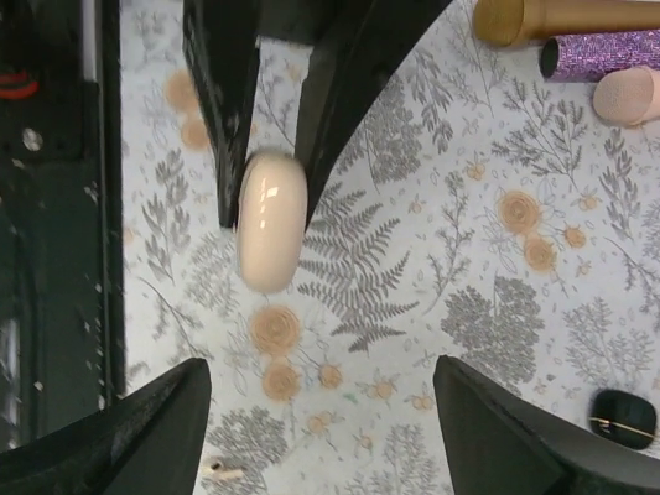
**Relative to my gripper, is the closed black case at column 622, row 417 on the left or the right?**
For the closed black case at column 622, row 417, it's right.

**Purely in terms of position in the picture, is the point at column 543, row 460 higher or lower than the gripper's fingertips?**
The point at column 543, row 460 is lower in the picture.

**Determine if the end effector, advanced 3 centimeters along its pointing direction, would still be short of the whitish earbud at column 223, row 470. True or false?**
True.

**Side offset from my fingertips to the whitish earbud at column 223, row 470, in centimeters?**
7.5 centimeters left to line up with the whitish earbud at column 223, row 470.

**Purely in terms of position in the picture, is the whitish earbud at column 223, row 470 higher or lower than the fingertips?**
In the picture, the whitish earbud at column 223, row 470 appears lower than the fingertips.

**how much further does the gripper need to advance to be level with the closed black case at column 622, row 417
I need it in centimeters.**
12.0 centimeters.

